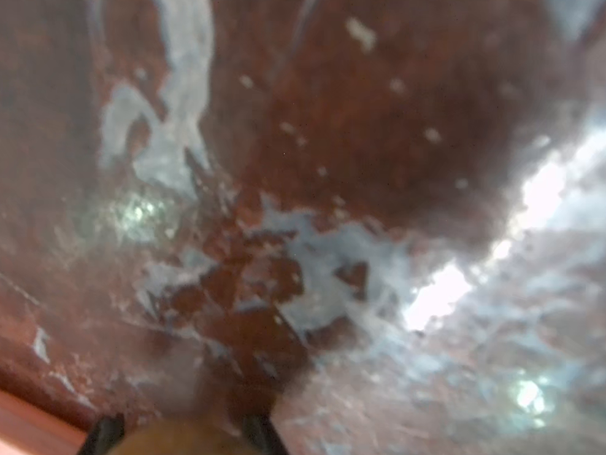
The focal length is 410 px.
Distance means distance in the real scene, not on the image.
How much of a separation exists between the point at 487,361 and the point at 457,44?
0.156 ft

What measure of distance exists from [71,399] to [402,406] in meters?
0.089

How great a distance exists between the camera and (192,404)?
0.100 m

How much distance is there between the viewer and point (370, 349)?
78 mm

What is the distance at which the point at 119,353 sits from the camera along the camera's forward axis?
0.304 ft

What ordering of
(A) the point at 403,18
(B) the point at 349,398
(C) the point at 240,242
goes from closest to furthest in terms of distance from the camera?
1. (A) the point at 403,18
2. (C) the point at 240,242
3. (B) the point at 349,398

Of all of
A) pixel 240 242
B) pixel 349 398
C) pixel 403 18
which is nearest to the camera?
pixel 403 18

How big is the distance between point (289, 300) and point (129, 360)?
4.7 centimetres

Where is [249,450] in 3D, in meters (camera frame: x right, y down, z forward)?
(-0.011, 0.039, 0.081)

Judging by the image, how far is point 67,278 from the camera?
0.079 m

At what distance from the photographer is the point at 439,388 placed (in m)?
0.082

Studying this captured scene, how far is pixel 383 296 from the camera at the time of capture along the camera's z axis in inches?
2.77

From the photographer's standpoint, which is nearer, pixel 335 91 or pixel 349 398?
pixel 335 91

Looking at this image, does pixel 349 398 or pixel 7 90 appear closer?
pixel 7 90

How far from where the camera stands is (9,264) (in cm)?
7.9

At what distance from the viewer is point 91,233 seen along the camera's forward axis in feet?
0.229

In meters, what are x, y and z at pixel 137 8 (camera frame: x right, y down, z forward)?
(-0.020, -0.025, 0.046)

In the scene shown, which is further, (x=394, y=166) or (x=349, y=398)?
(x=349, y=398)

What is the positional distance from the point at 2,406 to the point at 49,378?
18 millimetres

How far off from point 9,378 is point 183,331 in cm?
7.4

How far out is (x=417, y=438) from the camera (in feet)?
0.301

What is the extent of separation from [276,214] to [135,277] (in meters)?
0.033

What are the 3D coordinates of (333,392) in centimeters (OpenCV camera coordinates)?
(0.5, 2.9, 8.7)
